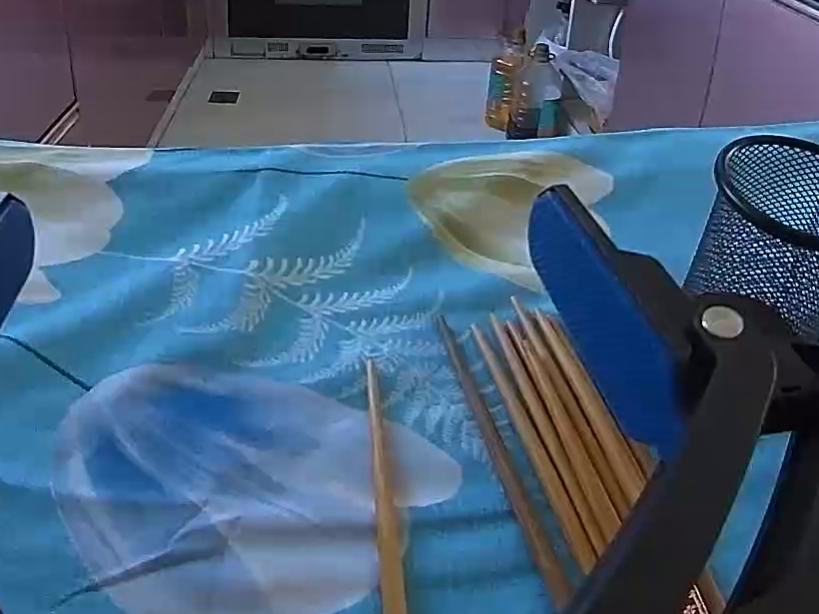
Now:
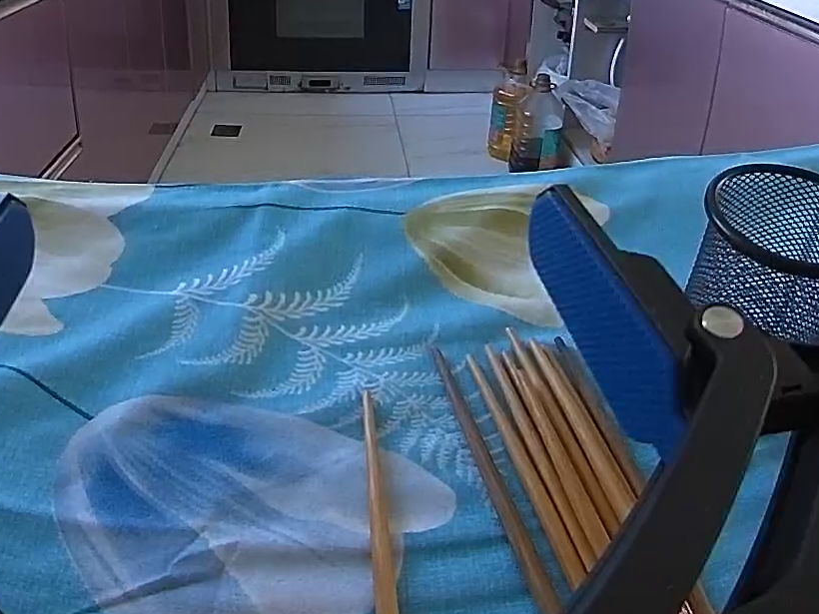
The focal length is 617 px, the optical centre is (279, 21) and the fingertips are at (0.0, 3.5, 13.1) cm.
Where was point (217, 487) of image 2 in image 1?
[219, 459]
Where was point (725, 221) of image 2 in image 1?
[734, 191]
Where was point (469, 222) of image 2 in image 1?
[474, 187]
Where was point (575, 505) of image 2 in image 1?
[583, 482]
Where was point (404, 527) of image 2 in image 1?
[410, 500]
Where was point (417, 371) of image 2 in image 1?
[422, 340]
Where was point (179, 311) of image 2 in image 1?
[179, 278]
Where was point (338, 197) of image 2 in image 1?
[340, 161]
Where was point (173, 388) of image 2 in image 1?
[173, 357]
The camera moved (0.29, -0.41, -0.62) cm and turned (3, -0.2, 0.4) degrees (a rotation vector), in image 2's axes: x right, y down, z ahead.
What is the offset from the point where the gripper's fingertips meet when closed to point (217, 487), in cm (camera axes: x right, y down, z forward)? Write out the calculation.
In image 1: (219, 459)
Lens distortion: too large to triangulate
Depth by eye: about 18.3 cm
Right of the camera: about -2.4 cm
Down from the camera: about 17.7 cm
Offset = (right, down, depth) - fingertips = (-2.4, 17.7, 18.3) - (0.0, 3.5, 13.1) = (-2.4, 14.2, 5.2) cm
Would the fingertips close on that exact spot? no
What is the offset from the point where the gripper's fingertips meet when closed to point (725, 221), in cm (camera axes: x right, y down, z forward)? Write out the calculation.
In image 1: (734, 191)
Lens distortion: too large to triangulate
Depth by eye: about 18.1 cm
Right of the camera: about 17.1 cm
Down from the camera: about 7.7 cm
Offset = (right, down, depth) - fingertips = (17.1, 7.7, 18.1) - (0.0, 3.5, 13.1) = (17.1, 4.2, 5.0) cm
Would the fingertips close on that exact spot? no
